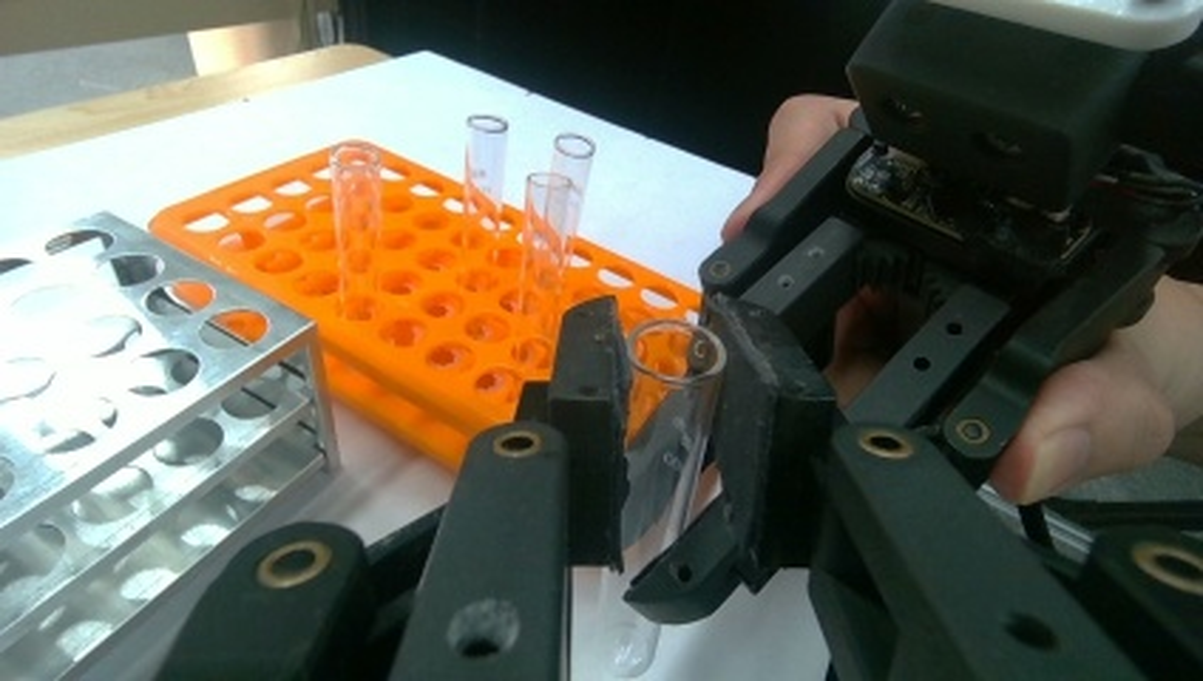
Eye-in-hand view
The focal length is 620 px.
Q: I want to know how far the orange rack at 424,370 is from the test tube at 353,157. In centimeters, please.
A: 7.5
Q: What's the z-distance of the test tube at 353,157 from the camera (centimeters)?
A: 19.5
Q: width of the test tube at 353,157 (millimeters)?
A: 15
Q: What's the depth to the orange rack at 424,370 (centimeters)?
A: 21.9
